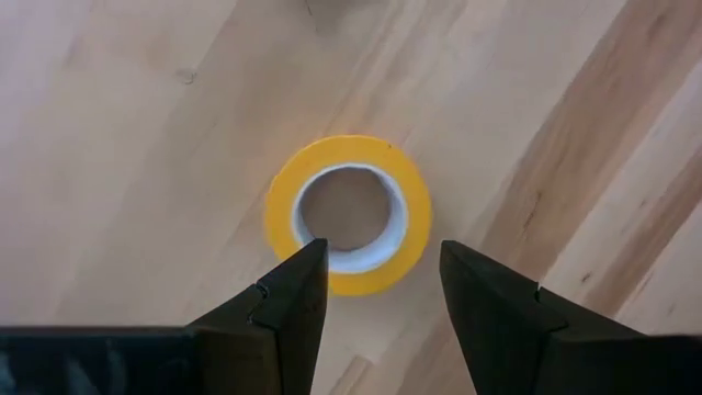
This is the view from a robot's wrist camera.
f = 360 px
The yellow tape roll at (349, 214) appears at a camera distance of 16.2 centimeters.
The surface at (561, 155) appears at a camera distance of 16.7 centimeters.
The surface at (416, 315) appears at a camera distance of 17.0 centimeters.
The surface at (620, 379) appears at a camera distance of 4.3 centimeters.
